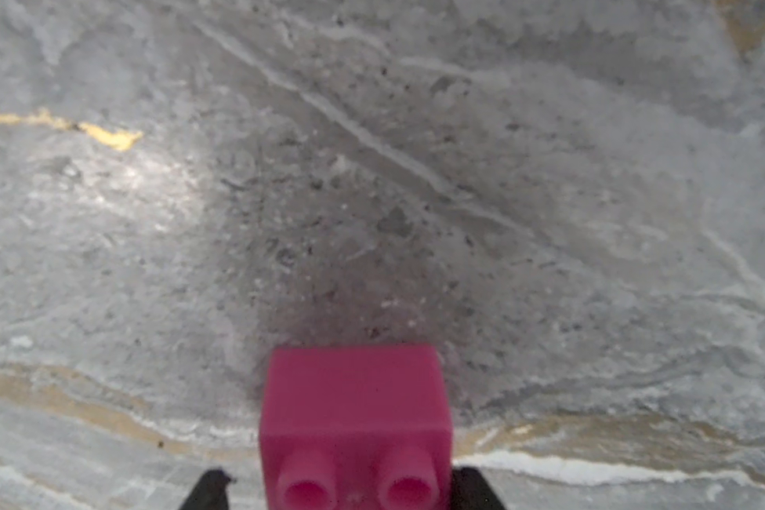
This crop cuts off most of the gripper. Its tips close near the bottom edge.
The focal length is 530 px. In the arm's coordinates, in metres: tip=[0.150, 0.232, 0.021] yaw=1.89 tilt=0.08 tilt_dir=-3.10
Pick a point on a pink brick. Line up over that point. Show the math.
Pink brick: at (353, 401)
Where the gripper would land: (348, 502)
Offset right in the image ≈ 0.001 m
Offset up in the image ≈ 0.021 m
Image right, in the arm's axes = (cos(yaw), sin(yaw)) = (cos(1.89), sin(1.89)) = (-0.314, 0.949)
Image up, in the arm's axes = (-sin(yaw), cos(yaw)) = (-0.949, -0.314)
Move = offset right × image right + offset up × image up = 0.001 × (-0.314, 0.949) + 0.021 × (-0.949, -0.314) = (-0.020, -0.006) m
Target = tip + move = (0.150, 0.232) + (-0.020, -0.006) = (0.130, 0.226) m
Length of the move = √((-0.020)² + (-0.006)²) = 0.021 m
Already lined up (within 0.02 m)? 0.021 ≥ 0.02, so no
